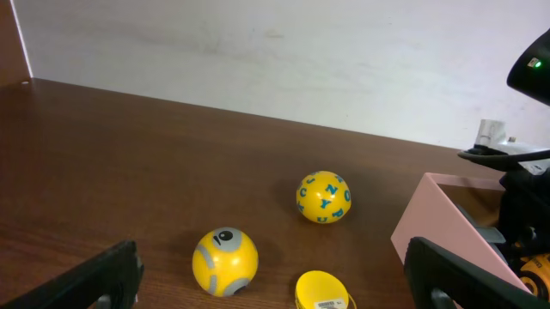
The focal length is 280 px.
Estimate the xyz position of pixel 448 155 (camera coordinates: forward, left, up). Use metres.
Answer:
(0.592, -0.368, -0.001)

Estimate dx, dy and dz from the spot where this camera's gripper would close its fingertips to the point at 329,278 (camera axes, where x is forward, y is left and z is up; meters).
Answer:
(0.178, -0.054, -0.088)

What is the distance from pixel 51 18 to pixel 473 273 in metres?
0.756

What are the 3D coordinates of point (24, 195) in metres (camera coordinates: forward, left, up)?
(0.320, 0.292, -0.046)

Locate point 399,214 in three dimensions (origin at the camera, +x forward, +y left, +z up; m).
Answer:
(0.396, -0.175, -0.084)

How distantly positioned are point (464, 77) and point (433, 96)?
0.214 ft

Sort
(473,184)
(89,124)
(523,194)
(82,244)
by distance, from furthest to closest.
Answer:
(89,124) → (473,184) → (82,244) → (523,194)

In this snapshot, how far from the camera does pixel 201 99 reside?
24.02 inches

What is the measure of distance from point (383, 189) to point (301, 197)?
0.180m

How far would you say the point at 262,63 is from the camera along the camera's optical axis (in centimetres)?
56.8

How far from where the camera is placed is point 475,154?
301mm

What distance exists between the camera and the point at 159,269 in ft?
0.872

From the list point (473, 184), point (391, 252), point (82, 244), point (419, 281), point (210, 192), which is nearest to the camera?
point (419, 281)

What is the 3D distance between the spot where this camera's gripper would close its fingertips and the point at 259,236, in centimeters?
23.5

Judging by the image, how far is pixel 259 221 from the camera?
0.342 meters

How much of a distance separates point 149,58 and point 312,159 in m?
0.395

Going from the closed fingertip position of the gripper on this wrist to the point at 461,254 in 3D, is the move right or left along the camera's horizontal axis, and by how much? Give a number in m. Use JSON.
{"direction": "right", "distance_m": 0.157}

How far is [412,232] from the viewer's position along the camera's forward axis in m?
0.306

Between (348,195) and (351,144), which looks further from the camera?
(351,144)

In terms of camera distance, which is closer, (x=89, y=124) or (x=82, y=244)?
(x=82, y=244)

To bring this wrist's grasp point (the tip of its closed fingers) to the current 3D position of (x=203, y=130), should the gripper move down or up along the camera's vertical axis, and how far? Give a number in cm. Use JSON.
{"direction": "up", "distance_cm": 8.1}

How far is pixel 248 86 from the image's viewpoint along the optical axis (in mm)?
591

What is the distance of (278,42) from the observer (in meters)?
0.548

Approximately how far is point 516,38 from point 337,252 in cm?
54.4

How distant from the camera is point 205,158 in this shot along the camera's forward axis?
1.452 ft

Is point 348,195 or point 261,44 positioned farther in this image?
point 261,44

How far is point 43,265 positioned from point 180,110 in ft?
1.267
